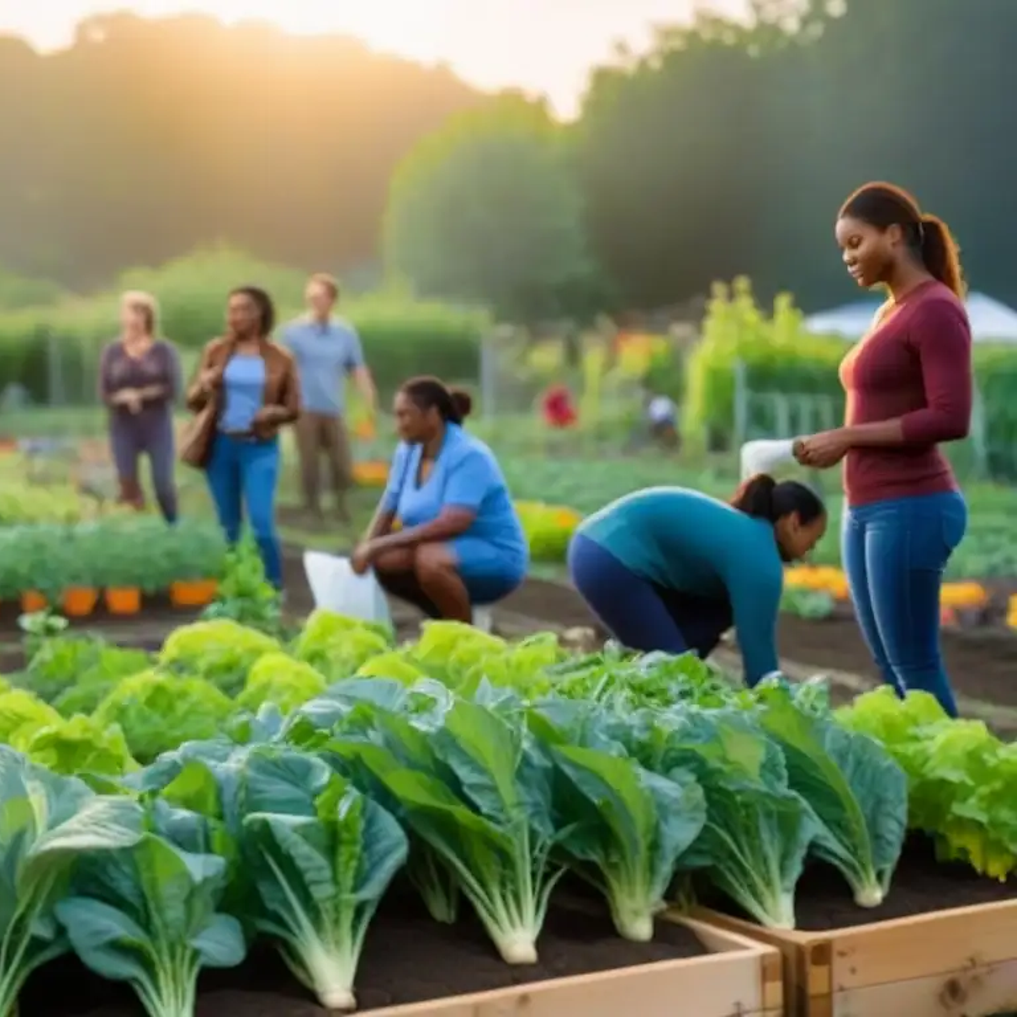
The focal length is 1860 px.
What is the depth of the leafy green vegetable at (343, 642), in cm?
570.3
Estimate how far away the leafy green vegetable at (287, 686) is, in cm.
510.5
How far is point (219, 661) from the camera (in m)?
5.793
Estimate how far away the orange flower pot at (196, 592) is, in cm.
976.6
